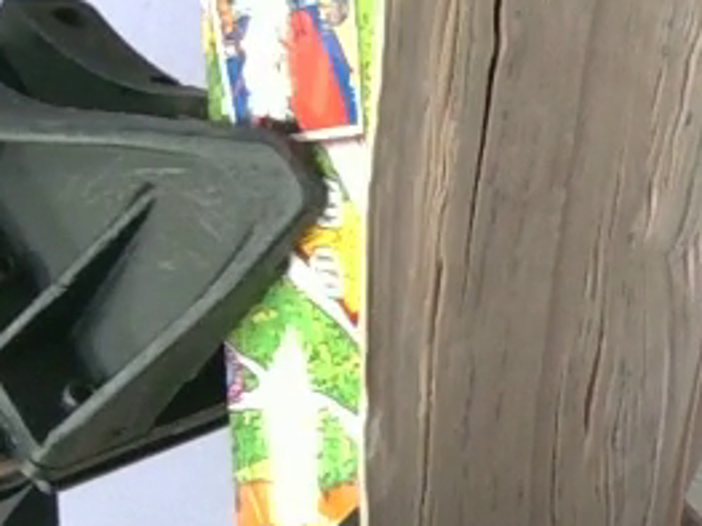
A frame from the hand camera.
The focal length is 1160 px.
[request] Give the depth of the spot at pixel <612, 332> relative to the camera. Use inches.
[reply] 3.6 in
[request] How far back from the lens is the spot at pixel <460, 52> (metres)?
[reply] 0.086 m
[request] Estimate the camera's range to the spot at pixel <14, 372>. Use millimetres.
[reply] 218 mm
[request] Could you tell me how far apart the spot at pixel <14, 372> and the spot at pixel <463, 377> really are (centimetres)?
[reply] 14.5 cm
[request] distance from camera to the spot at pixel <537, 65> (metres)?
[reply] 0.087 m
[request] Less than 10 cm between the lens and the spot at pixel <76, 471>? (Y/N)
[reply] N
